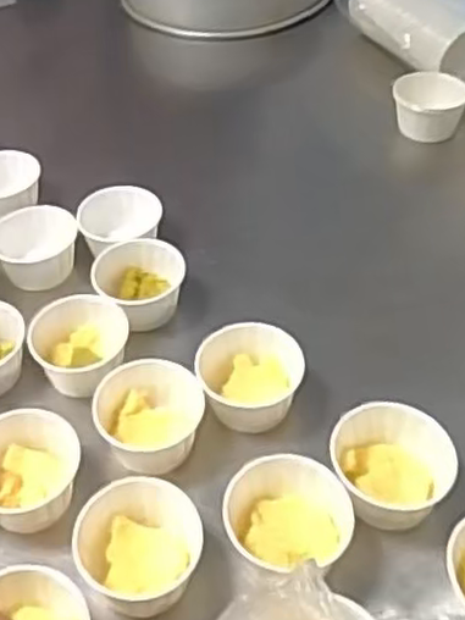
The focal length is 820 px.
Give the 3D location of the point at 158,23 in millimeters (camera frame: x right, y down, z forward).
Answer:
(-86, -334, 921)

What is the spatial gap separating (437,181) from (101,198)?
0.312m

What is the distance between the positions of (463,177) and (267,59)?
0.306m

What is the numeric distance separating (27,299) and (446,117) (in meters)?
0.402

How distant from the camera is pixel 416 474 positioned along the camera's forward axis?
50.1cm

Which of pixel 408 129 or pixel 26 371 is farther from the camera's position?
pixel 408 129

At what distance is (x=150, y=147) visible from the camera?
3.391 ft

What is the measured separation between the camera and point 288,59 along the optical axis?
94.0 centimetres

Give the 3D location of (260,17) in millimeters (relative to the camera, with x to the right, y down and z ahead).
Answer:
(34, -339, 920)

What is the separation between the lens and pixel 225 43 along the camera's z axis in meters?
0.931

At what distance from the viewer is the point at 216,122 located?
1.005 metres

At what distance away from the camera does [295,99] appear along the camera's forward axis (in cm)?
97.5

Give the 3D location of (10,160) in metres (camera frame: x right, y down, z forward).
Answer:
(-0.197, -0.132, 0.706)

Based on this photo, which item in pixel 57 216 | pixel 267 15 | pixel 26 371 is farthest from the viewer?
pixel 267 15

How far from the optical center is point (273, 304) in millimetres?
620

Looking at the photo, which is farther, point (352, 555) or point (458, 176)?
point (458, 176)

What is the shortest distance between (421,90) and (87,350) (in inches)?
15.68

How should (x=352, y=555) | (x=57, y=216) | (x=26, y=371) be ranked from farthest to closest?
(x=57, y=216)
(x=26, y=371)
(x=352, y=555)

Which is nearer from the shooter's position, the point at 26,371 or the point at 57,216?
the point at 26,371

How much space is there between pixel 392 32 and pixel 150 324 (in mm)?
427

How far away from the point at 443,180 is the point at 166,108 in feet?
1.267

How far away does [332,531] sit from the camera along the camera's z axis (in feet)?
1.550

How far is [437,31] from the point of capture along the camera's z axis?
77.7 centimetres
